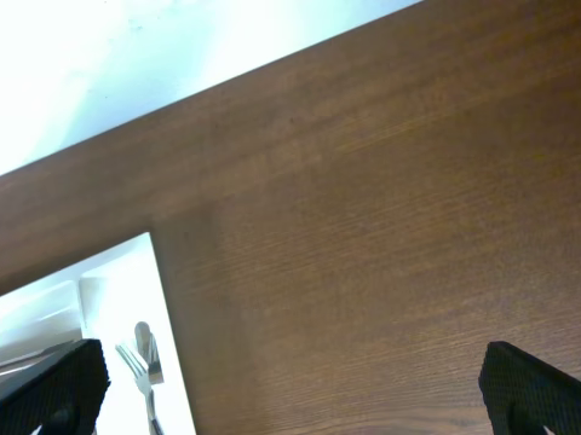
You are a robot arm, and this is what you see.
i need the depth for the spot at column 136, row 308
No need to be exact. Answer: 0.43 m
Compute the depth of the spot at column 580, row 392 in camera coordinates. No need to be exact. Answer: 0.07 m
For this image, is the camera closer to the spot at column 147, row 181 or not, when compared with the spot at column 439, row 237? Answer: No
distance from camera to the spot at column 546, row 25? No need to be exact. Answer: 0.39 m
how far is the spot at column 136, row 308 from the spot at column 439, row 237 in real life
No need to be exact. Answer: 0.32 m
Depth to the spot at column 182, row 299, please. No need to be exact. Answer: 0.42 m
